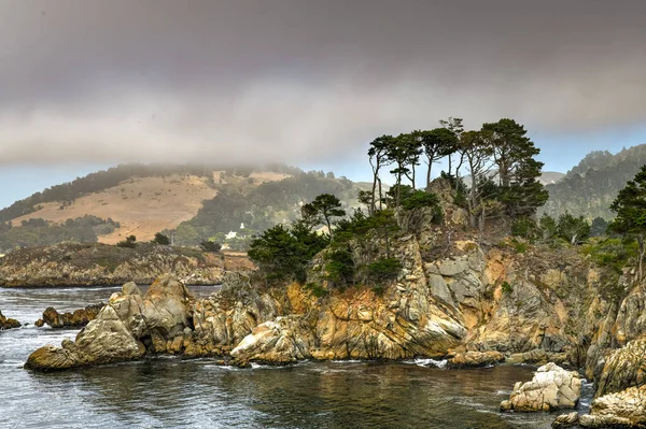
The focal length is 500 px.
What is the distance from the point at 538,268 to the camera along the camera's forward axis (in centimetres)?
7800

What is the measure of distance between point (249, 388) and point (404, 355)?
966 inches

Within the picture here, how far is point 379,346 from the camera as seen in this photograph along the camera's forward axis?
6806 cm

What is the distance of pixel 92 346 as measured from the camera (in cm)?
6419

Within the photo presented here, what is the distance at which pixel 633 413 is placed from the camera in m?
37.6

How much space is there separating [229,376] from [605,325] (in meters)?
42.6

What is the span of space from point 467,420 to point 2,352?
64003mm

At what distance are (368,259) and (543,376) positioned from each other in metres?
37.6

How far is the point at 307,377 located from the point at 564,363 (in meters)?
32.0

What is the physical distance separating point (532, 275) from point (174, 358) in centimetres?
5414

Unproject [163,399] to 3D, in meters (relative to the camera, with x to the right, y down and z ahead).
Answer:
(-15.42, 17.86, 48.16)

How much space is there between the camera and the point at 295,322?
239 ft

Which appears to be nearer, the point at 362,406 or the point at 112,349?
the point at 362,406

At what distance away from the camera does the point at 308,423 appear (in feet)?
135

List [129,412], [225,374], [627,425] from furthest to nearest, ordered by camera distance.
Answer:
[225,374], [129,412], [627,425]

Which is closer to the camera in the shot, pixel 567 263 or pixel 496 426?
pixel 496 426

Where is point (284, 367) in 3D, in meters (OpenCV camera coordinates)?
(-4.78, 19.11, 62.41)

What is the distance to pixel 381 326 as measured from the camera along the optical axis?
70.1m

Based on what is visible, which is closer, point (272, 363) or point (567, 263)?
point (272, 363)

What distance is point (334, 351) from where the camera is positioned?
6981cm

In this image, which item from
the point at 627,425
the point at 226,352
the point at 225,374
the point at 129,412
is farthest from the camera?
the point at 226,352

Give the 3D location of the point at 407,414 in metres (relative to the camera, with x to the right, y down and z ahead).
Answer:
(7.27, 17.22, 42.94)

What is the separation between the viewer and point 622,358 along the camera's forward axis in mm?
42875
